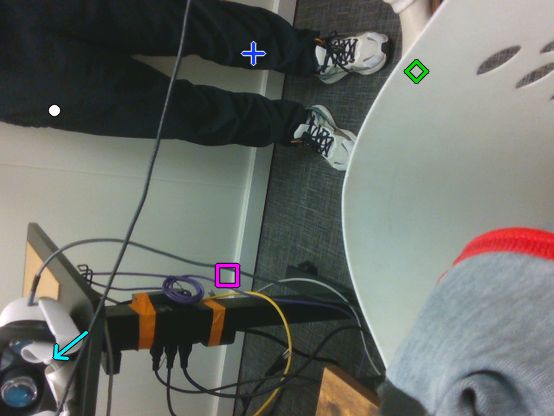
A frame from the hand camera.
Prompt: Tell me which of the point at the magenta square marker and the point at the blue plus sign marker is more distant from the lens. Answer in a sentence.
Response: The point at the magenta square marker is the more distant one.

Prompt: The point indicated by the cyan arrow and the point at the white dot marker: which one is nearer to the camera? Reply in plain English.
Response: The point indicated by the cyan arrow, by the look of it.

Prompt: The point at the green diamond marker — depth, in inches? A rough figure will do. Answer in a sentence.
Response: That's 14 inches.

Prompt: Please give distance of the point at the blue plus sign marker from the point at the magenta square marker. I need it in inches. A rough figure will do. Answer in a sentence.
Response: It's about 33 inches.

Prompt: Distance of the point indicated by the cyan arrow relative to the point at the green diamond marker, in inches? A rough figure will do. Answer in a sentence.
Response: I get 22 inches.

